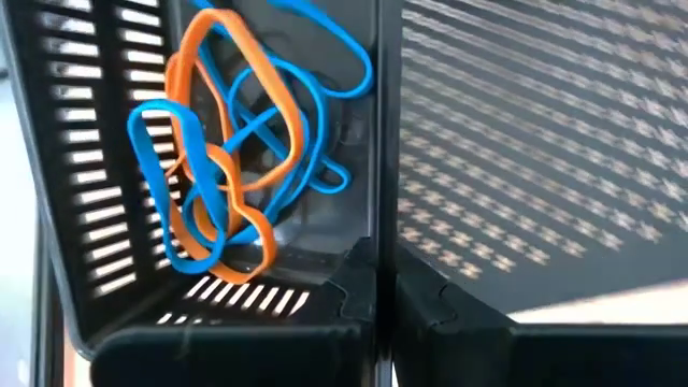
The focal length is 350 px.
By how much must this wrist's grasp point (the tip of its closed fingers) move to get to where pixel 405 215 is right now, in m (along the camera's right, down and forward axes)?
(0.021, -0.009, 0.075)

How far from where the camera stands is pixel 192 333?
0.04m

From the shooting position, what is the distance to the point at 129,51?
0.667ft

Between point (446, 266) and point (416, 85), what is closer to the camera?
point (446, 266)

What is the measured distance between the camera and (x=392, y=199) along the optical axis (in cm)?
8.3

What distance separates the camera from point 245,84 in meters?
0.21

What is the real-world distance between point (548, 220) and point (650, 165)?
5.2cm

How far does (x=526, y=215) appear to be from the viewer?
0.558 ft

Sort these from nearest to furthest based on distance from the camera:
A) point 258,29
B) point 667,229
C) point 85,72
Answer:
1. point 667,229
2. point 85,72
3. point 258,29

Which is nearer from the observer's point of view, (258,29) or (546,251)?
(546,251)

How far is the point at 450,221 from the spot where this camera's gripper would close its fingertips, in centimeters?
8.2

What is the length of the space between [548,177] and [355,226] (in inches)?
4.11

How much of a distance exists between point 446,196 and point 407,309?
119 mm

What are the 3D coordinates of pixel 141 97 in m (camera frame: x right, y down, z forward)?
(-0.124, -0.060, 0.207)

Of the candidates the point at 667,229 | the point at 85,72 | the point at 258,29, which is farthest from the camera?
the point at 258,29

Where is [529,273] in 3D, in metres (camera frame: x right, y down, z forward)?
(0.087, 0.037, 0.165)

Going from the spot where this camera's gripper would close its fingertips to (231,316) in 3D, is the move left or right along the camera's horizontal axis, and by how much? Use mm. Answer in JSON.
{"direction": "left", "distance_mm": 73}

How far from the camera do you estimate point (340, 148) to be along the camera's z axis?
20.6cm

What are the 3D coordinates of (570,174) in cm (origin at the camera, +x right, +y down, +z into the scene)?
(10.9, -1.1, 16.8)

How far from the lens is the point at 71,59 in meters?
0.17

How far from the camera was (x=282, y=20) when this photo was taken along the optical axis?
210mm

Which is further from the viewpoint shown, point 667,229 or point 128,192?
point 128,192

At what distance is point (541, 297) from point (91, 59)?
10.13 inches

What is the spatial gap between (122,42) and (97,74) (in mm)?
28

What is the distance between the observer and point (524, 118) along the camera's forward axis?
7.03 inches

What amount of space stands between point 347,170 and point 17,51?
0.532 ft

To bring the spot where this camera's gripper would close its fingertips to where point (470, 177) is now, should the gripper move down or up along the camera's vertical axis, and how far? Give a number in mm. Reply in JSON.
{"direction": "up", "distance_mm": 29}
